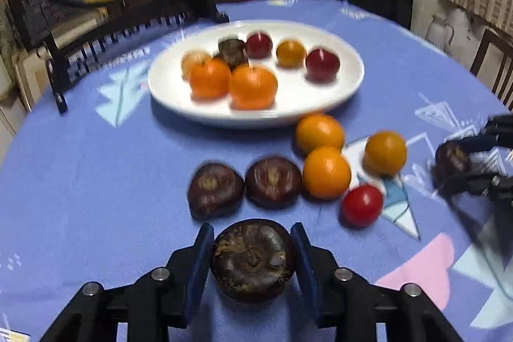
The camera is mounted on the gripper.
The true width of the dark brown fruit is 0.037 m.
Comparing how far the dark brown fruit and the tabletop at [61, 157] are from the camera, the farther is the tabletop.
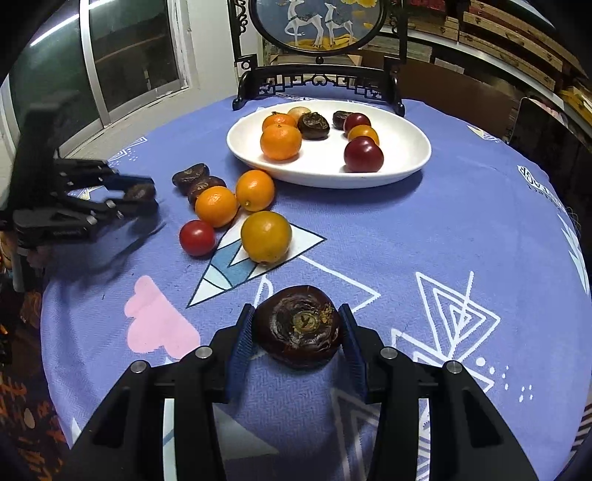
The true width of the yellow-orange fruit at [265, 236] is 0.036 m.
